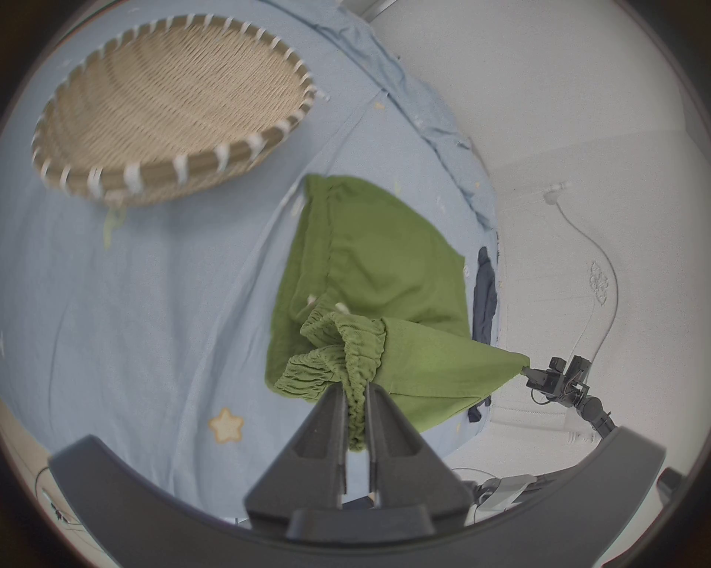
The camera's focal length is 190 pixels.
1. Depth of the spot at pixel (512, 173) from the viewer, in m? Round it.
1.17 metres
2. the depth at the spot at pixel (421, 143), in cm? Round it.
48 centimetres
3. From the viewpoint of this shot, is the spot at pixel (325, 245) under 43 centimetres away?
yes
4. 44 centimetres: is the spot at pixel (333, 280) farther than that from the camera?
no
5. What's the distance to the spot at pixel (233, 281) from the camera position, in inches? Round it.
6 inches
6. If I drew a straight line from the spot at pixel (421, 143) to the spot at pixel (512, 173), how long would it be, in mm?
1389 millimetres
